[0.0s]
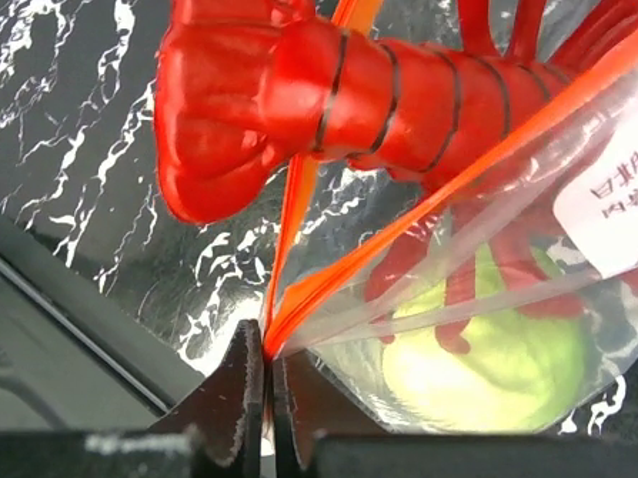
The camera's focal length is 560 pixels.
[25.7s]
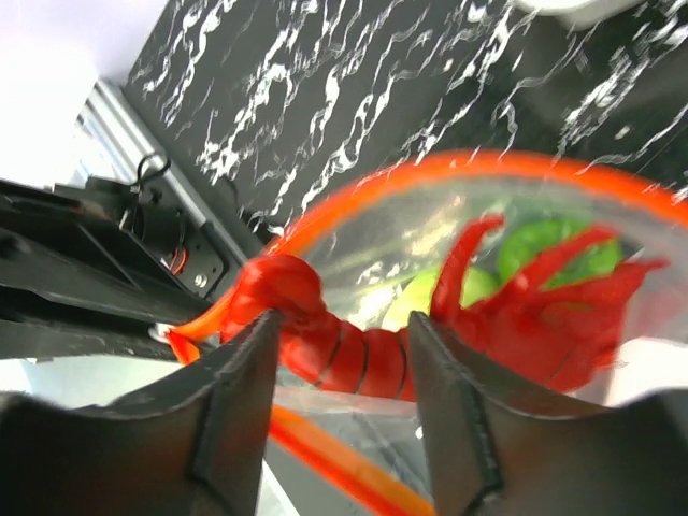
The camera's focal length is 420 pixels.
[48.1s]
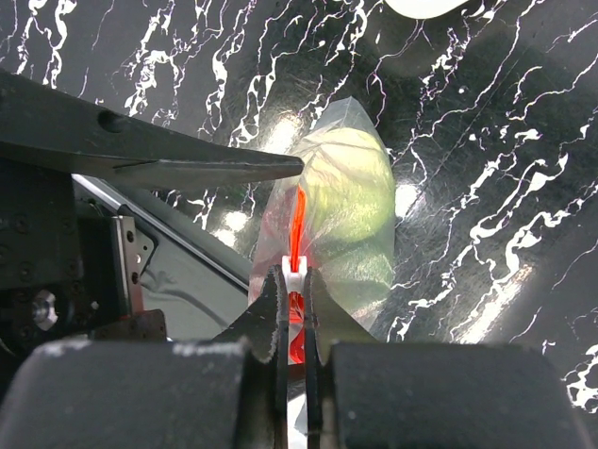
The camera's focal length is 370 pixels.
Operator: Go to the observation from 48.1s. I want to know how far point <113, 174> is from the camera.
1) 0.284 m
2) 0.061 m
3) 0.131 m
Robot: 3
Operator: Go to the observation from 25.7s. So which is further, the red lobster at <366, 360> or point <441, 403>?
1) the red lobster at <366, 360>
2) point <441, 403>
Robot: 1
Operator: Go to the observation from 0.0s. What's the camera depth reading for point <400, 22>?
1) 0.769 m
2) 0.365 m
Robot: 2
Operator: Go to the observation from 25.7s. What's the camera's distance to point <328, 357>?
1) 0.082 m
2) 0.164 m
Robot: 2
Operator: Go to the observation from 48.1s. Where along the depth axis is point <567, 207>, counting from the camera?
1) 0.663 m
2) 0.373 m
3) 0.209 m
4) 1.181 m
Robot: 2
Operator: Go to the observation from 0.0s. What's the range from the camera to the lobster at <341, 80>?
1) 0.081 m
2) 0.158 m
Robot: 2
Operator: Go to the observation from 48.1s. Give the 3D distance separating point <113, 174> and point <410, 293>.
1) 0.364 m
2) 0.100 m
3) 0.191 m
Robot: 1
